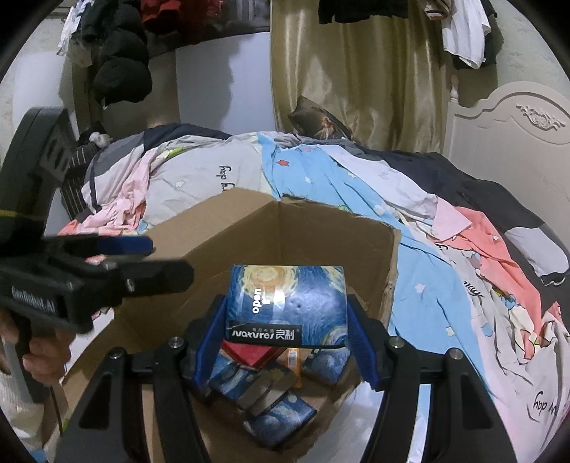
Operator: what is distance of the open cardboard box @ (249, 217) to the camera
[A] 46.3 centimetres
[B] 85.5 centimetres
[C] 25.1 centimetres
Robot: [C] 25.1 centimetres
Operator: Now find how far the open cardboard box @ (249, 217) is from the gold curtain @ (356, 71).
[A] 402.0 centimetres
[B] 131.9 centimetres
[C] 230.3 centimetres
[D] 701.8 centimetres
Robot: [B] 131.9 centimetres
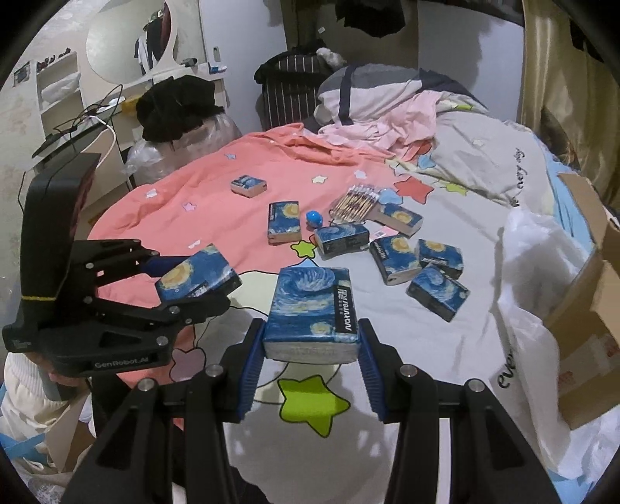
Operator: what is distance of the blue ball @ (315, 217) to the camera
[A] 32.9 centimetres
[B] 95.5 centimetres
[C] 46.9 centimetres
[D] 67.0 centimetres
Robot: [A] 32.9 centimetres
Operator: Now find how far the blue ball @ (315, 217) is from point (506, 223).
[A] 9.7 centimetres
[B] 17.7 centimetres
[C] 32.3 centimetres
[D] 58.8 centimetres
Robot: [C] 32.3 centimetres
